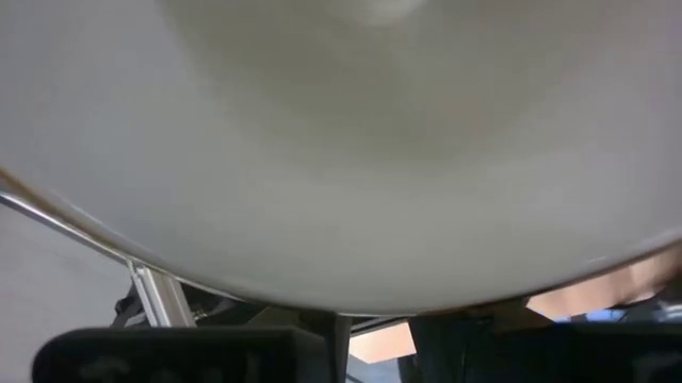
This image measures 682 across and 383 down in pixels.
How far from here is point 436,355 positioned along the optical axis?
74 millimetres

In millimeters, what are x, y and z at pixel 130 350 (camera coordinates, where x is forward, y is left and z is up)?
(36, 22, -16)

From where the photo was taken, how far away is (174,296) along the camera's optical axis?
23.7cm

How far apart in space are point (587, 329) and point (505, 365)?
1.7cm

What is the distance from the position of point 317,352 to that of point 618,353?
34 millimetres

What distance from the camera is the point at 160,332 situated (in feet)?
0.117

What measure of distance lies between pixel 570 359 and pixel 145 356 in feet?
0.148

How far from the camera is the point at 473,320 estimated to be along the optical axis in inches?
2.37

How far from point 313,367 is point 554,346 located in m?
0.029

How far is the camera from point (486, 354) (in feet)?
0.175

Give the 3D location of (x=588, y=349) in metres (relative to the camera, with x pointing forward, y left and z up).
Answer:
(0.035, -0.026, -0.016)

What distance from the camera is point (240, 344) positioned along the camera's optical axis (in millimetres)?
35

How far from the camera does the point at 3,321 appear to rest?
4.439ft

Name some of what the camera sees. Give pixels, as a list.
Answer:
- white handled mug [341,138]

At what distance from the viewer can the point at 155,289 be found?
8.89 inches
